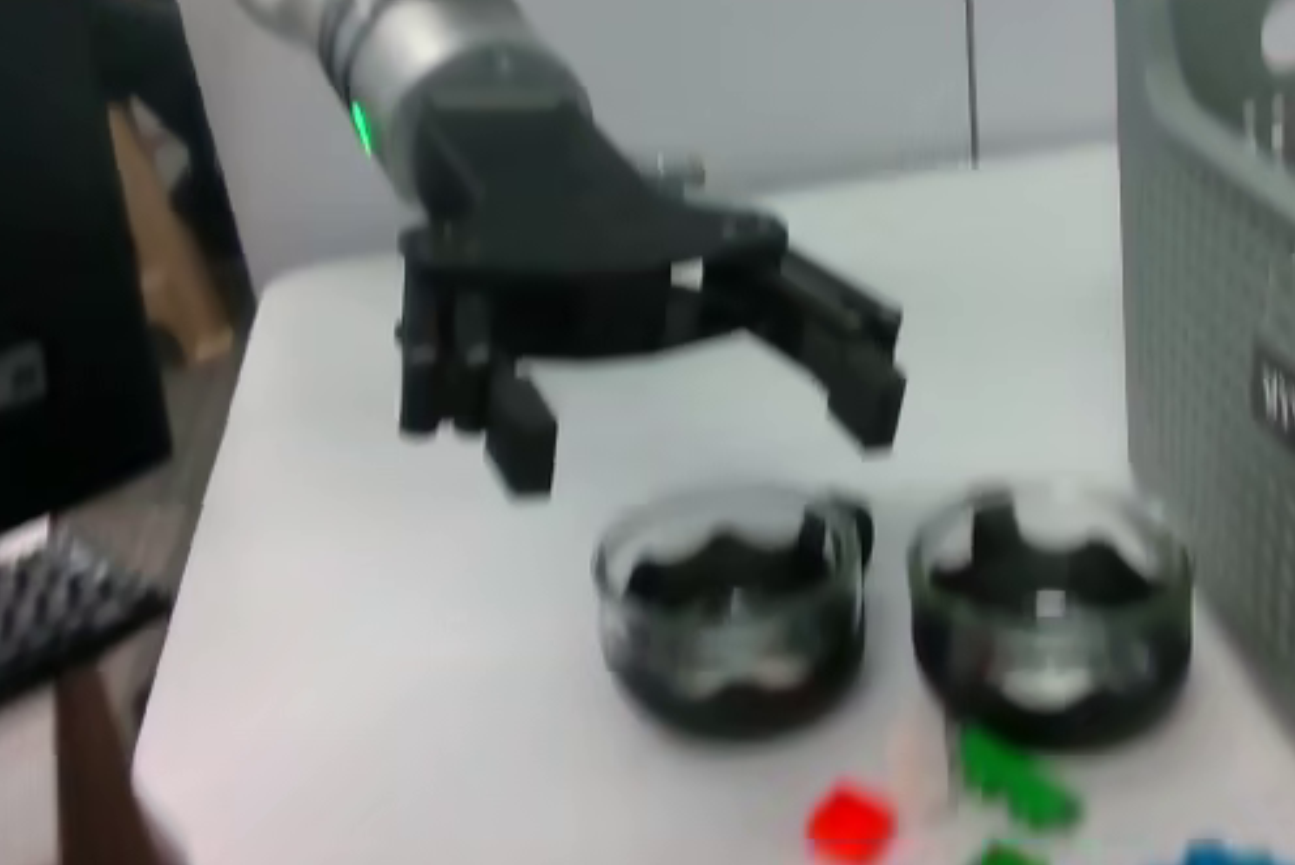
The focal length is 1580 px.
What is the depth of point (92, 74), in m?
0.74
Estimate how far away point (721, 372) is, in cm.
66.2
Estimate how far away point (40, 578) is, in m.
0.91
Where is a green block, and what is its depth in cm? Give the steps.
Position in the image: (1006, 777)
Endpoints: (958, 746), (1077, 823)
Size in pixels = sqrt((1077 - 958)^2 + (823 - 746)^2) = 142 px
Physical size ≈ 3.6 cm
Depth = focal length * physical size / size in pixels = 1580 * 3.6 / 142 = 40.1 cm
